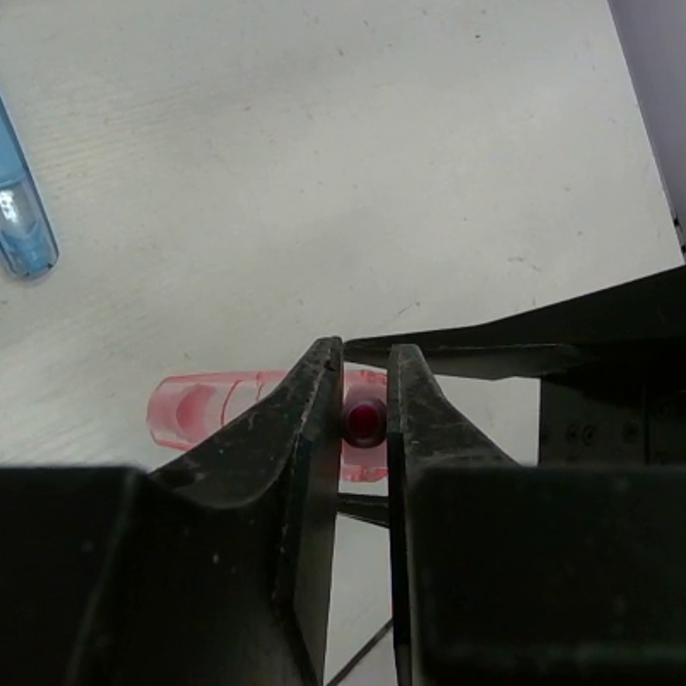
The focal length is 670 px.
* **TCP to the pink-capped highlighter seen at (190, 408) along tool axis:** 10 mm
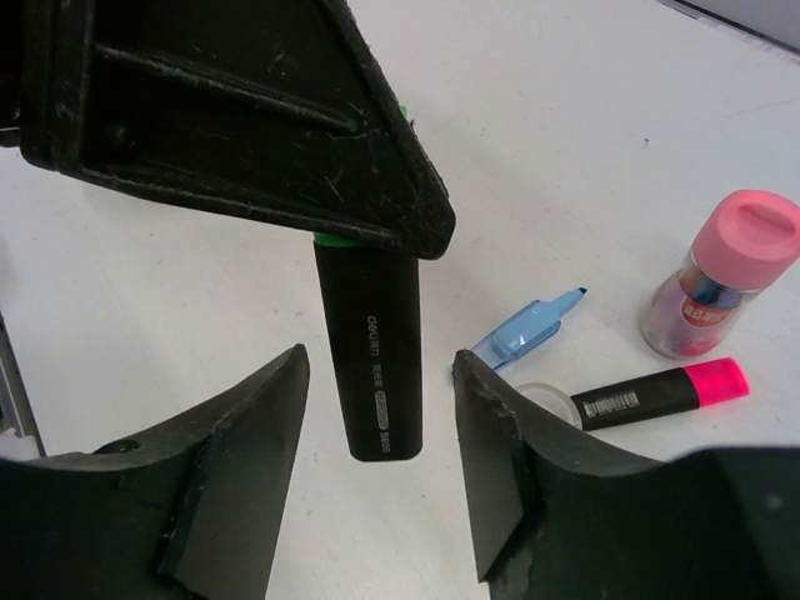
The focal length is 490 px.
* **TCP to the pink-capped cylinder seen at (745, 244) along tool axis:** 84 mm
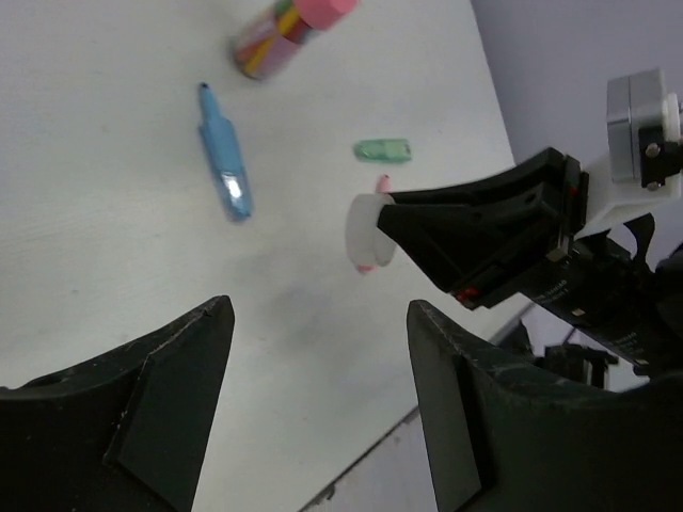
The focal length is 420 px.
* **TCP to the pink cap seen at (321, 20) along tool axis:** 247 mm
